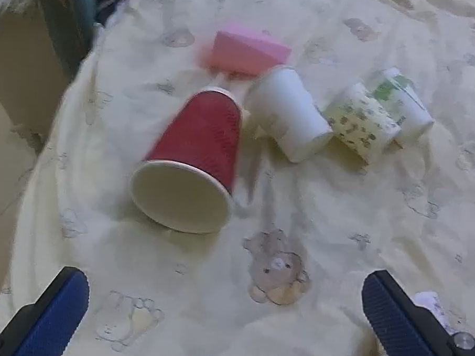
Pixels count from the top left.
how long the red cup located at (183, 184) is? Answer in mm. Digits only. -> 125
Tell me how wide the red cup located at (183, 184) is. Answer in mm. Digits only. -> 73
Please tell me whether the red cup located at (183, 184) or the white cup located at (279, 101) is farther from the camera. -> white cup
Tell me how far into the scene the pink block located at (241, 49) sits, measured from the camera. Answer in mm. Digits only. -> 384
